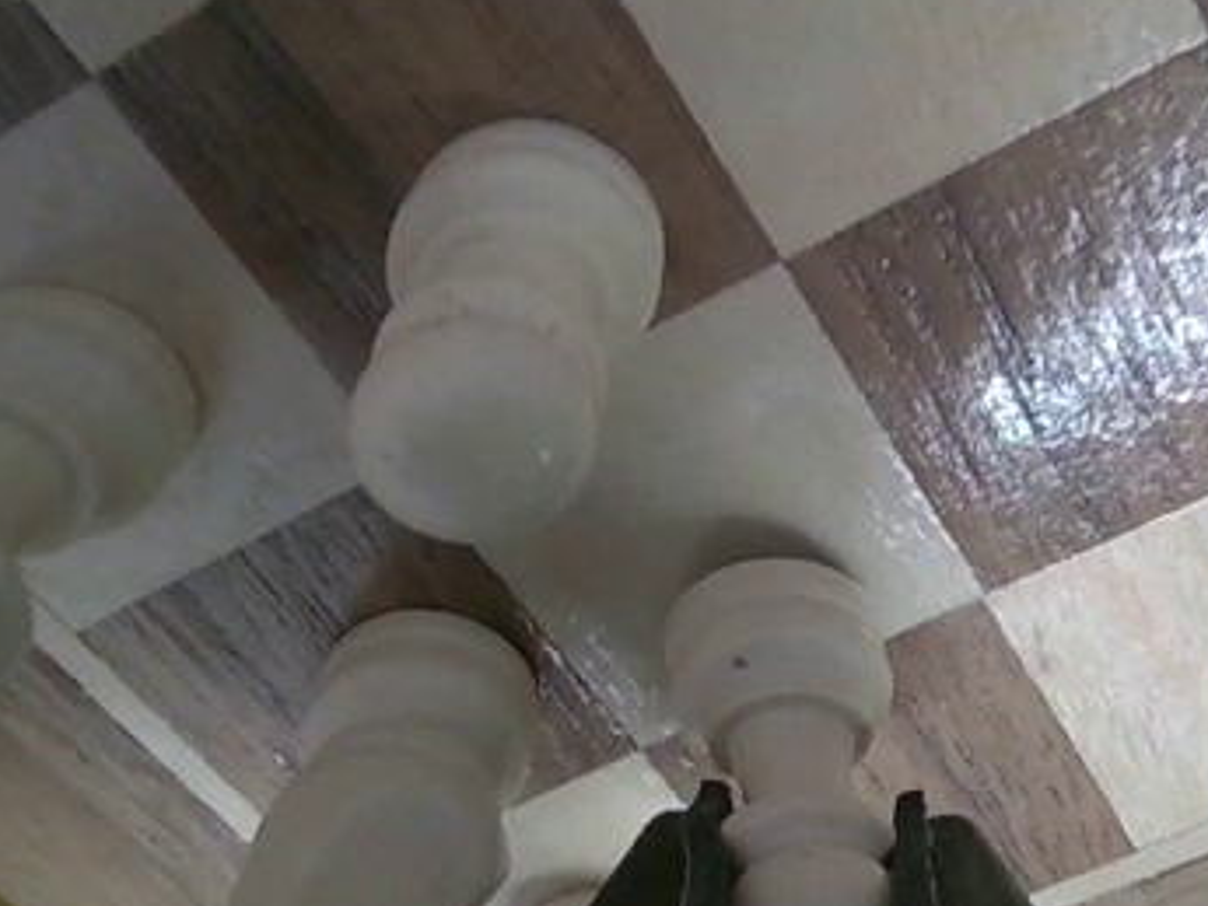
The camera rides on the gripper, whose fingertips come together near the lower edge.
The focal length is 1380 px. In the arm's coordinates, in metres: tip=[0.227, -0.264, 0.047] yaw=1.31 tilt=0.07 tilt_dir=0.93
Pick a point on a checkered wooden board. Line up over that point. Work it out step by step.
Checkered wooden board: pixel (1199, 33)
Spot straight below the gripper: (820, 882)
Gap right in the image ≈ 0.023 m
Gap up in the image ≈ 0.056 m
Image right, in the arm's axes = (cos(yaw), sin(yaw)) = (cos(1.31), sin(1.31)) = (0.258, 0.966)
Image up, in the arm's axes = (-sin(yaw), cos(yaw)) = (-0.966, 0.258)
Move = gap right × image right + gap up × image up = 0.023 × (0.258, 0.966) + 0.056 × (-0.966, 0.258) = (-0.048, 0.037) m
New position = tip + move = (0.227, -0.264) + (-0.048, 0.037) = (0.179, -0.227) m
Distance to move = √((-0.048)² + 0.037²) = 0.061 m
Lined up already (within 0.02 m)? 0.061 ≥ 0.02, so no
